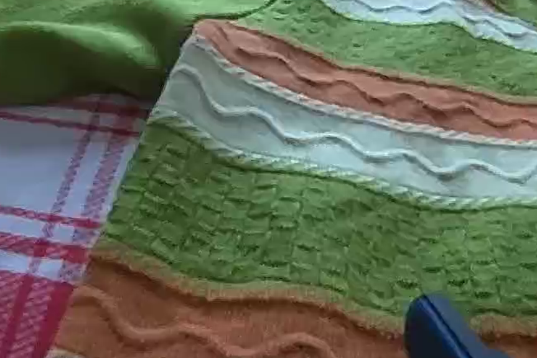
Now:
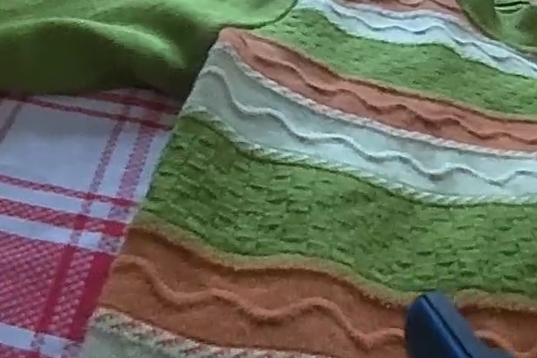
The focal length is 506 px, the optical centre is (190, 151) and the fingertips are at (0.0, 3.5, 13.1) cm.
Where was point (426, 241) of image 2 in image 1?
[434, 254]
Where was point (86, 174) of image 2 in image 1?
[50, 193]
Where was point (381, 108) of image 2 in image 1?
[383, 99]
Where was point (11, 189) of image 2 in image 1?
out of view
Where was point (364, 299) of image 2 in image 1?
[359, 330]
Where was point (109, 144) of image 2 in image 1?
[75, 158]
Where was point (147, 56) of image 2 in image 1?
[116, 57]
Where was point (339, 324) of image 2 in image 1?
out of view
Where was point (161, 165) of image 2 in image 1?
[126, 181]
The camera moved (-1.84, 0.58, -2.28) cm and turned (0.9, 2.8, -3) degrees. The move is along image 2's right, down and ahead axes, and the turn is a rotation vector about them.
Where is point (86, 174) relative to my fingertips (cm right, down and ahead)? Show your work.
In image 1: (50, 193)
Lens distortion: small
With the camera's turn undone = (50, 193) rotated by (-0.9, -2.8, 3) degrees = (21, 194)
Shift in x = 21 - 86 = -65 px
Pixels from centre = 21 - 190 = -169 px
Depth = (focal length · move right - pixels from centre · move ahead) / shift = (506 · (-1.84) - (-169) · (-2.28)) / (-65) = (-931.04 - 385.32) / (-65) = -1316.36 / (-65) = 20.3 cm
Right of the camera = (x - centre x) · depth / focal length = (86 - 190) · 20.3 / 506 = -4.2 cm
Down from the camera = (y - centre y) · depth / focal length = (174 - 151) · 20.3 / 506 = 0.9 cm
From the fingertips = (right, down, depth) - fingertips = (-4.2, 0.9, 20.3) - (0.0, 3.5, 13.1) = (-4.2, -2.6, 7.2) cm
Between the fingers? no
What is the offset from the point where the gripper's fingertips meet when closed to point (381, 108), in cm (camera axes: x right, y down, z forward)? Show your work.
In image 1: (383, 99)
Lens distortion: large, but it mostly cancels out here
With the camera's turn undone = (383, 99) rotated by (-0.9, -2.8, 3) degrees = (357, 117)
Shift in x = 357 - 381 = -24 px
Pixels from centre = 357 - 190 = 167 px
Depth = (focal length · move right - pixels from centre · move ahead) / shift = (506 · (-1.84) - 167 · (-2.28)) / (-24) = (-931.04 - (-380.76)) / (-24) = -550.28 / (-24) = 22.9 cm
Right of the camera ≈ 9.1 cm
Down from the camera ≈ -2.0 cm
From the fingertips = (right, down, depth) - fingertips = (9.1, -2.0, 22.9) - (0.0, 3.5, 13.1) = (9.1, -5.5, 9.8) cm
Between the fingers? no
